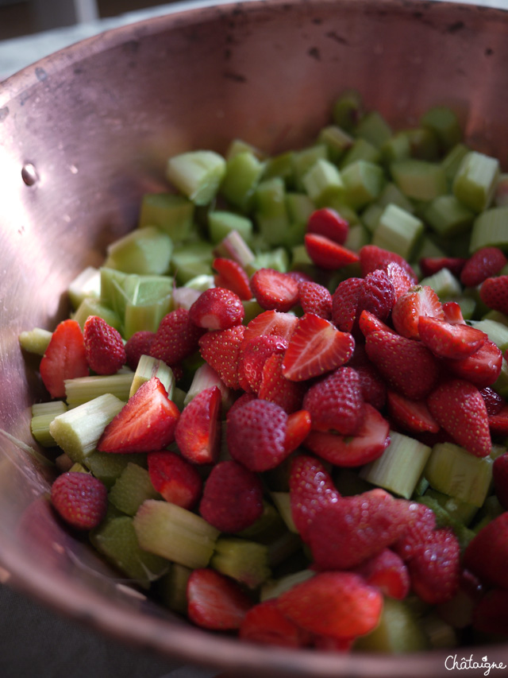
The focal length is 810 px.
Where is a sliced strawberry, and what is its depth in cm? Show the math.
Position in the image: (333, 605)
Opposite edges: (277, 601), (382, 607)
Apparent size = √((382 - 277)² + (607 - 601)²) = 105 px
Physical size ≈ 2.9 cm
Depth = focal length × physical size / apparent size = 810 × 2.9 / 105 = 22.4 cm
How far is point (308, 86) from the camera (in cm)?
40.4
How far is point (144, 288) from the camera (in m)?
0.343
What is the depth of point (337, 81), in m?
0.403
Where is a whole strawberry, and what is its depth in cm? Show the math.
Position in the image: (103, 346)
Opposite edges: (91, 315), (113, 373)
Apparent size = √((113 - 91)² + (373 - 315)²) = 62 px
Physical size ≈ 2.3 cm
Depth = focal length × physical size / apparent size = 810 × 2.3 / 62 = 30.0 cm
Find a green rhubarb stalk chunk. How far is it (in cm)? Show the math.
Position in the image: (175, 533)
Opposite edges: (136, 513), (213, 552)
Apparent size = √((213 - 136)² + (552 - 513)²) = 86 px
Physical size ≈ 2.7 cm
Depth = focal length × physical size / apparent size = 810 × 2.7 / 86 = 25.4 cm
